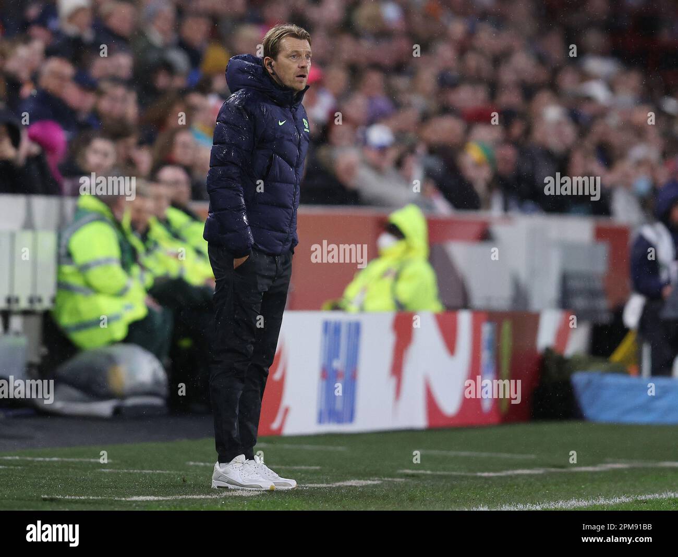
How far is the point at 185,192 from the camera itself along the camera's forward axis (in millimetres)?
12336

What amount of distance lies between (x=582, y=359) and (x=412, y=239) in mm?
2014

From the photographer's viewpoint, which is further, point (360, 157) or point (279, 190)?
point (360, 157)

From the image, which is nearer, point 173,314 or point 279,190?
point 279,190

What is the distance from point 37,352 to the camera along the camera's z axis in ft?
36.3

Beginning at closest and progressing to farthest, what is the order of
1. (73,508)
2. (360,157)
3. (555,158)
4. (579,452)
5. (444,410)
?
(73,508)
(579,452)
(444,410)
(360,157)
(555,158)

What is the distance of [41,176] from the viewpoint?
1149 centimetres

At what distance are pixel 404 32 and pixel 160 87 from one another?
19.6ft

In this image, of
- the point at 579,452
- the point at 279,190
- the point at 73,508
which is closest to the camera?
the point at 73,508

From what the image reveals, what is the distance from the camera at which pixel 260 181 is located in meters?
6.80

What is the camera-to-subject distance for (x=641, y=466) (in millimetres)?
9266

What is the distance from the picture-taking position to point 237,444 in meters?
6.79

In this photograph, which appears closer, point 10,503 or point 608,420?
point 10,503

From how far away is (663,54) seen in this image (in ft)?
79.6

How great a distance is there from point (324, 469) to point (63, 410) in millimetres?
3264

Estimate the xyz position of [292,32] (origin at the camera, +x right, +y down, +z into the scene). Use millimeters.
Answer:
(-222, -1186, 6730)

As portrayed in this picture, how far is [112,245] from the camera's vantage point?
37.3ft

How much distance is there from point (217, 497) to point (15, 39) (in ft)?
23.4

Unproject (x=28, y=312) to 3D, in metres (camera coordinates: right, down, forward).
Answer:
(-2.46, 0.27, 11.08)

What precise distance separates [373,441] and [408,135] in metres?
6.63

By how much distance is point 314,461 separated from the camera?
29.1 feet

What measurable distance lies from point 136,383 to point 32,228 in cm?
152

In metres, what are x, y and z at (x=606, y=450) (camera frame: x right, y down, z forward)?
(1.99, 1.28, 10.35)
